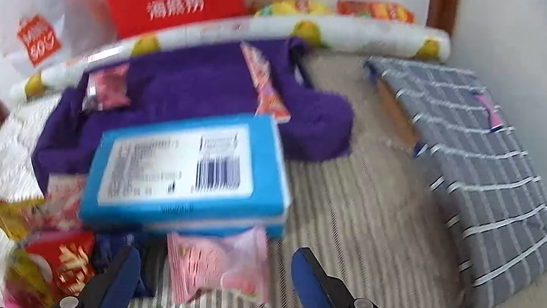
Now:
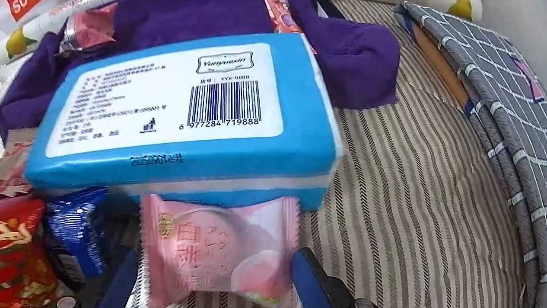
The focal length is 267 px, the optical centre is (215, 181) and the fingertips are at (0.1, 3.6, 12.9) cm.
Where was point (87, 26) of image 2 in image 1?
[106, 87]
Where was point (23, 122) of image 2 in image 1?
[56, 168]
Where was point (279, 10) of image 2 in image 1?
[261, 81]
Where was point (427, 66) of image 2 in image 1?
[384, 115]
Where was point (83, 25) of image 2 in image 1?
[103, 86]
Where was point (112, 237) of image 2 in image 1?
[144, 259]
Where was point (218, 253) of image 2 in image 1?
[214, 266]
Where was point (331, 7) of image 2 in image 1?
[305, 71]
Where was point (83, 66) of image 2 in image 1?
[113, 132]
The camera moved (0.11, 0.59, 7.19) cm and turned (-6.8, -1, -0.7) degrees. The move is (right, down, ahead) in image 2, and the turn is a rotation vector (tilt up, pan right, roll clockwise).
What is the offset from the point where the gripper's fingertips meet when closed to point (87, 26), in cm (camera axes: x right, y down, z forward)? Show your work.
In image 1: (106, 87)
Lens distortion: too large to triangulate
Estimated depth ≈ 22.1 cm
Right of the camera ≈ -13.4 cm
Down from the camera ≈ -16.3 cm
Offset = (right, down, depth) - fingertips = (-13.4, -16.3, 22.1) - (0.1, 3.6, 12.9) = (-13.5, -19.9, 9.2) cm
Is that point where the fingertips would close? no
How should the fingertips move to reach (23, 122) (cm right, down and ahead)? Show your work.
In image 1: (56, 168)
Lens distortion: too large to triangulate
Estimated depth ≈ 18.9 cm
Right of the camera ≈ -17.3 cm
Down from the camera ≈ -5.3 cm
Offset = (right, down, depth) - fingertips = (-17.3, -5.3, 18.9) - (0.1, 3.6, 12.9) = (-17.4, -8.9, 6.0) cm
Is that point where the fingertips would close? no
